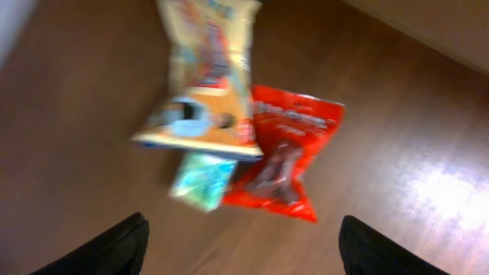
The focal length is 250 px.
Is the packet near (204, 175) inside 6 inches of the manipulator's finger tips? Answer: no
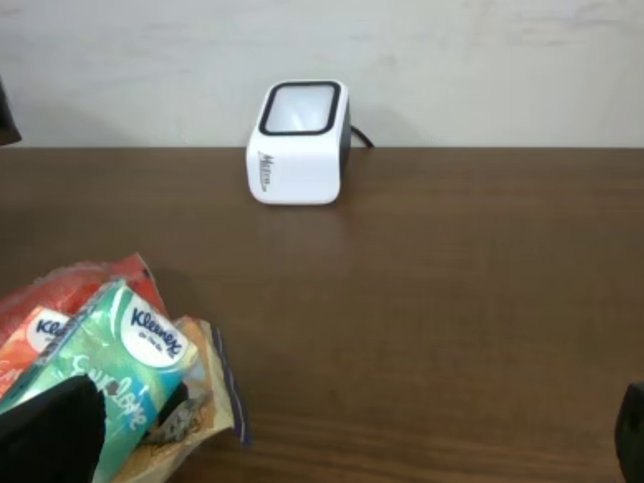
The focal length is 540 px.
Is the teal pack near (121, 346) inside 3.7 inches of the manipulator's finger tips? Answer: no
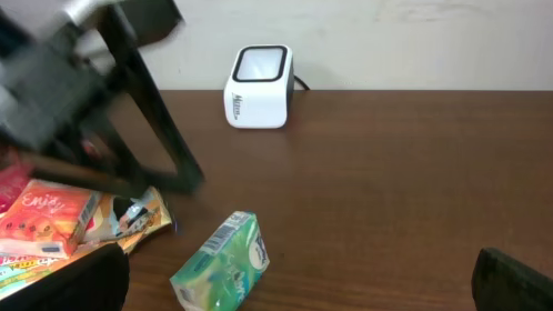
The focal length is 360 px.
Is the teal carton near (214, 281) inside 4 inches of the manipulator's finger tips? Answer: no
